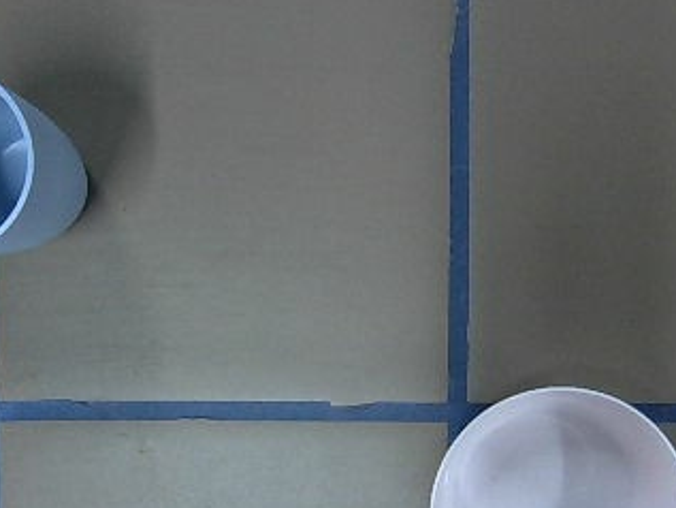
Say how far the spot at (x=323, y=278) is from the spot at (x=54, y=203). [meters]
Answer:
The direct distance between the spot at (x=323, y=278) and the spot at (x=54, y=203) works out to 0.13 m.
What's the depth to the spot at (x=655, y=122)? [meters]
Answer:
The spot at (x=655, y=122) appears at a camera distance of 0.48 m.
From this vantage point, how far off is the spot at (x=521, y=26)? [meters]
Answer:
Along the camera's viewing axis, the spot at (x=521, y=26) is 0.49 m out.
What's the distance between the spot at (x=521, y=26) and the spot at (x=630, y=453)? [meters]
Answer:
The 3D distance between the spot at (x=521, y=26) and the spot at (x=630, y=453) comes to 0.21 m.
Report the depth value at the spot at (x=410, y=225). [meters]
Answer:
The camera depth at the spot at (x=410, y=225) is 0.49 m.
